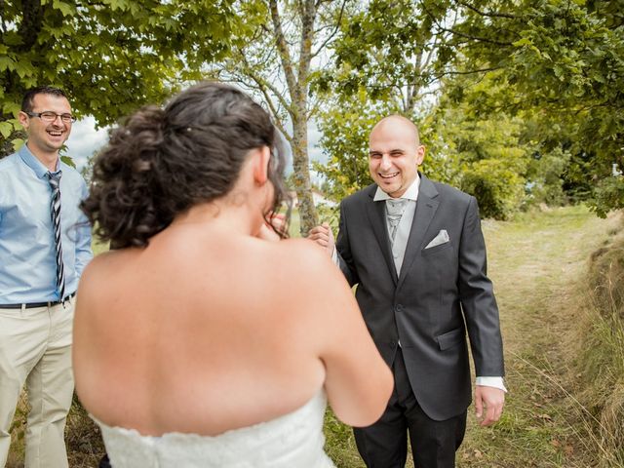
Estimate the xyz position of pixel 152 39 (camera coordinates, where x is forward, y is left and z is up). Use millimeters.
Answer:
(4922, 1630, 1989)

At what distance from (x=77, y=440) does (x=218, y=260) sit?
11.5 ft

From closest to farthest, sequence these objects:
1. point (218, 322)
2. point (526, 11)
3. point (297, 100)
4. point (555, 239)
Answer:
1. point (218, 322)
2. point (526, 11)
3. point (297, 100)
4. point (555, 239)

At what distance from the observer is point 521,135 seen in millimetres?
21953

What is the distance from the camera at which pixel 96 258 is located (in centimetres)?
124

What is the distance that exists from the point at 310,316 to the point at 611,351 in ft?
14.0

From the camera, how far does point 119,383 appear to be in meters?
1.15

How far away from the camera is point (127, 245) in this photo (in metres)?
1.19

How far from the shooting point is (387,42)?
5.79 metres

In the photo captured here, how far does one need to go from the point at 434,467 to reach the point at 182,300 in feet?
6.88

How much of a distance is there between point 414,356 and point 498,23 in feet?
14.7

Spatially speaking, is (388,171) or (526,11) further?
(526,11)

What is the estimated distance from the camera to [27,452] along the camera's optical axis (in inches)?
117

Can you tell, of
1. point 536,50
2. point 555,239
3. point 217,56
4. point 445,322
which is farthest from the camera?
point 555,239

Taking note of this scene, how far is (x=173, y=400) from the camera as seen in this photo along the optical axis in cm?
109

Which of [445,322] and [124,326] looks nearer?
[124,326]

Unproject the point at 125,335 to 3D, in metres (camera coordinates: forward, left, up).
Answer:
(1.12, 0.43, -0.24)

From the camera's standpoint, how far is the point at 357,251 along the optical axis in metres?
2.68

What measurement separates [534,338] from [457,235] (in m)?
4.71

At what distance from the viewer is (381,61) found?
6172 millimetres

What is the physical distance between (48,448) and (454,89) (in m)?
6.27

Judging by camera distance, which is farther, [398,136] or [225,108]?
[398,136]

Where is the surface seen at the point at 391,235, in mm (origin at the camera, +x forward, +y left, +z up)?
(2660, -439, -8)
